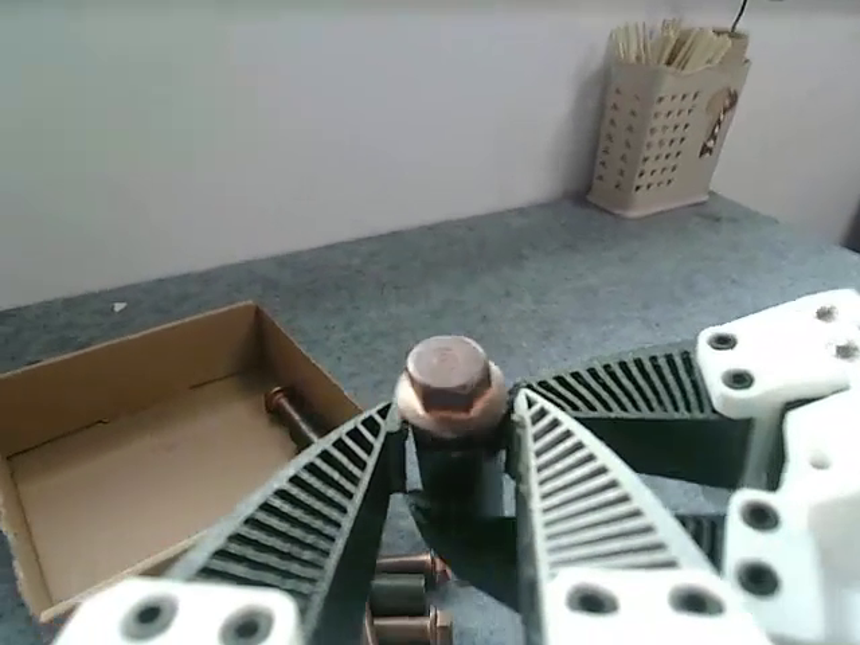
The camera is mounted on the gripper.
**Question:** Compared to the bare copper bolt at pixel column 432, row 625, is the copper hex-head bolt at pixel column 452, row 393 down or up on screen?
**Answer:** Up.

**Question:** Toward the cardboard box at pixel column 136, row 437 in the image: is the bare copper bolt at pixel column 432, row 625 moved up or down?
**Answer:** Up.

**Question:** The cardboard box at pixel column 136, row 437 is the target. Does the copper hex-head bolt at pixel column 452, row 393 need to go farther from the camera or closer to it to reach it? Answer with one word.
**Answer:** Farther.

**Question:** Keeping the cardboard box at pixel column 136, row 437 where it is, which way must the bare copper bolt at pixel column 432, row 625 be moved to reach it, right or left?
**Answer:** Left.

**Question:** If the robot picked up the copper hex-head bolt at pixel column 452, row 393, which horizontal direction would it need to carry it to reach the cardboard box at pixel column 136, row 437?
**Answer:** Left.

